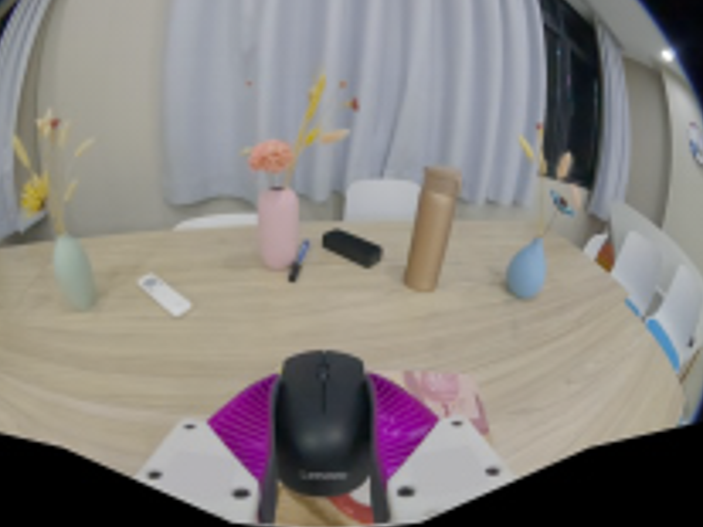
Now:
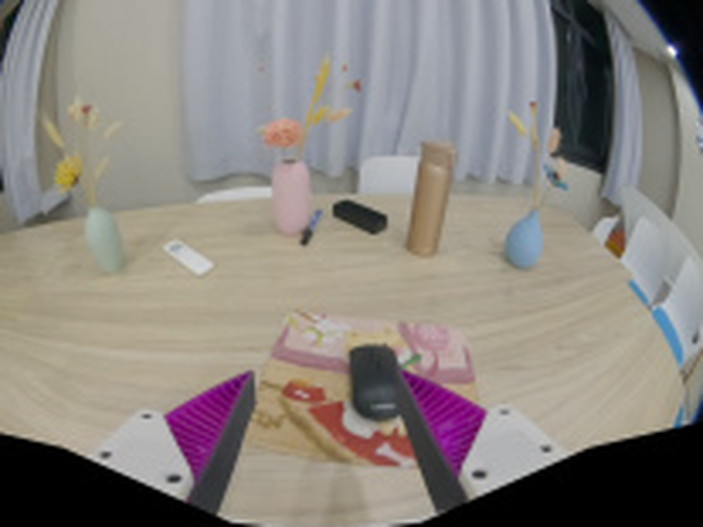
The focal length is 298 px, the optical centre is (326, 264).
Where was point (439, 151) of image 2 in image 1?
[445, 178]
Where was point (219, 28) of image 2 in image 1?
[203, 41]
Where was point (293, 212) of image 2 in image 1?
[281, 244]
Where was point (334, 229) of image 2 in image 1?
[324, 262]
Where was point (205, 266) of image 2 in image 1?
[182, 306]
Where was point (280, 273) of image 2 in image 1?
[266, 315]
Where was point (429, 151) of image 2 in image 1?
[433, 178]
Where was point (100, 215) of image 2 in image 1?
[68, 245]
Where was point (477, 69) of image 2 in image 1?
[468, 88]
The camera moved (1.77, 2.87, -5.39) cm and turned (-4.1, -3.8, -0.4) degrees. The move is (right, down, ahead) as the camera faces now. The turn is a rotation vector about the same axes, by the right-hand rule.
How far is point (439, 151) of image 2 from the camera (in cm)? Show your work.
In image 1: (445, 178)
Lens distortion: too large to triangulate
Depth ≈ 43.3 cm
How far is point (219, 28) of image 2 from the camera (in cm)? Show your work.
In image 1: (203, 41)
Lens distortion: too large to triangulate
Depth ≈ 72.4 cm
